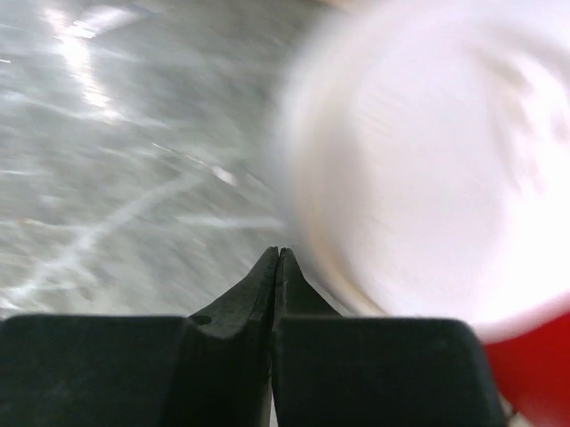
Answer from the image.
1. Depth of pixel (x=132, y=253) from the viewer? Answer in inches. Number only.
7.2
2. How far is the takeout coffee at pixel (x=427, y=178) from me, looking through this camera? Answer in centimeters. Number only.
18.9
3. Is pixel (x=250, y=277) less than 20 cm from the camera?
yes
